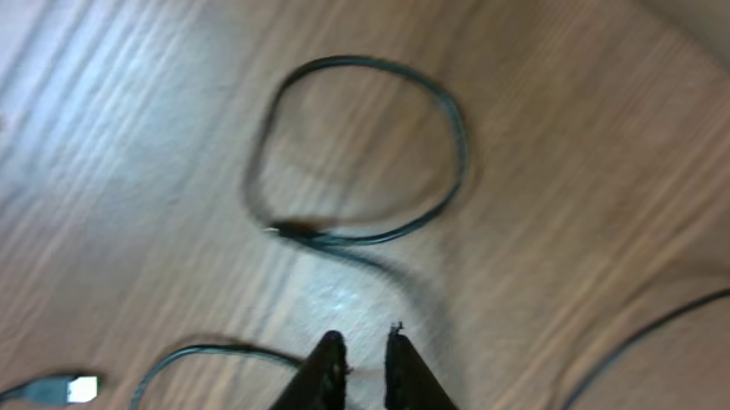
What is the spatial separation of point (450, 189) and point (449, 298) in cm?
6.3

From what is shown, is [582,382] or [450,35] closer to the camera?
[450,35]

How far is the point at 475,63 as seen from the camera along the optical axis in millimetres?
204

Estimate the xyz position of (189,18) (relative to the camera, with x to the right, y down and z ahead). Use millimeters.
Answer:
(-87, -93, 203)

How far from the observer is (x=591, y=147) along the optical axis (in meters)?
0.211

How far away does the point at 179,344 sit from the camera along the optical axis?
0.775ft

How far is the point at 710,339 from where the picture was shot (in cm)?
23.1

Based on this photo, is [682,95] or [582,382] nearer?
[682,95]

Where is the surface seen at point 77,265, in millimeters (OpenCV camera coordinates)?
(-162, 34, 228)

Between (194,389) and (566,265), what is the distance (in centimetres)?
23.0

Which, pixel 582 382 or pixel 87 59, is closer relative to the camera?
pixel 87 59

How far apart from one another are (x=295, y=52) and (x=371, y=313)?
146 mm

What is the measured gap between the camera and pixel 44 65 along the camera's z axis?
20.9 centimetres

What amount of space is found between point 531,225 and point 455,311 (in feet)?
0.210

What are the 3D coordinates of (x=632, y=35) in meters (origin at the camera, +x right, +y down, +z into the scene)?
(0.134, -0.085, 0.201)

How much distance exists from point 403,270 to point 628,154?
0.135m

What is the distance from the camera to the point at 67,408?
245mm

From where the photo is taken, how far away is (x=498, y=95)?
0.679 feet

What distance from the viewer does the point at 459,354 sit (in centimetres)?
23.5

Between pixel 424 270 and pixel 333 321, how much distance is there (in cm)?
6.0

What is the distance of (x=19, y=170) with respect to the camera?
0.219 meters
